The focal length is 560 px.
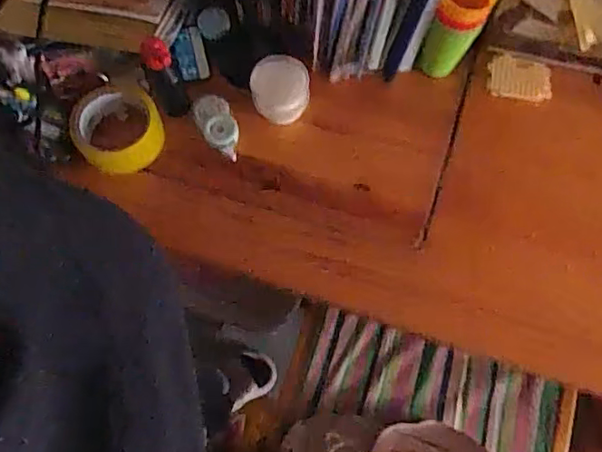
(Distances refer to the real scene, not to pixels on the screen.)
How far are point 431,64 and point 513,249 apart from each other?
241mm

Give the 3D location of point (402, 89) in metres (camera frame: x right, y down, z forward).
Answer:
(0.123, -0.166, 0.688)

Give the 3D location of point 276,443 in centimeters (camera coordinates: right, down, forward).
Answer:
(-3.2, 28.8, 74.5)

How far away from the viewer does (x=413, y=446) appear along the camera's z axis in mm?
791

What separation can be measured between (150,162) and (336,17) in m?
0.264

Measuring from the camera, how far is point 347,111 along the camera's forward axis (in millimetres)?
684

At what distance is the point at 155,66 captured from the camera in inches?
23.25

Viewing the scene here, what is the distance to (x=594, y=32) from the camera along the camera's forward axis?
1.825 feet

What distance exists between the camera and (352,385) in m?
0.852

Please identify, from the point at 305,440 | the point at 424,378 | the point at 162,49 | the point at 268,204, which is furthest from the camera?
the point at 424,378

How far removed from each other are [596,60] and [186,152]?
19.63 inches

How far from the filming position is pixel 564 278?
62.5cm

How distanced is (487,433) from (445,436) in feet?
0.189

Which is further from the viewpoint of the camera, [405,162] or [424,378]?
[424,378]

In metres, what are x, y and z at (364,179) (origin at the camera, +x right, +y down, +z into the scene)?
(0.074, -0.054, 0.652)

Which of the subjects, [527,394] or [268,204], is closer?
[268,204]

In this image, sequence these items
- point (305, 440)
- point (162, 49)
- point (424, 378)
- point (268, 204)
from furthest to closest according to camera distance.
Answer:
point (424, 378), point (305, 440), point (268, 204), point (162, 49)

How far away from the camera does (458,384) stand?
0.826 metres

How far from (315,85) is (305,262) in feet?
0.742

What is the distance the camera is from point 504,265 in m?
0.626

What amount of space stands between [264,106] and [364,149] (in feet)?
0.421

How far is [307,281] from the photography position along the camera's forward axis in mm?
631

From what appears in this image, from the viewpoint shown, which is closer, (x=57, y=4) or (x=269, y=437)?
(x=57, y=4)
